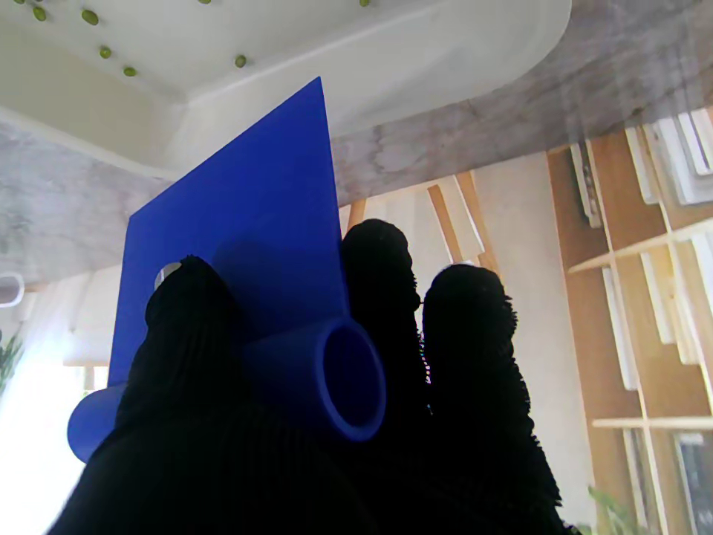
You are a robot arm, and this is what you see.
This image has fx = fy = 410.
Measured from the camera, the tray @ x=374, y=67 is 0.197 m away.
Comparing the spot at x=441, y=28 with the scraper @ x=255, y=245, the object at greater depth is the spot at x=441, y=28.
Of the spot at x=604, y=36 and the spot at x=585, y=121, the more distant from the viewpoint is the spot at x=585, y=121.
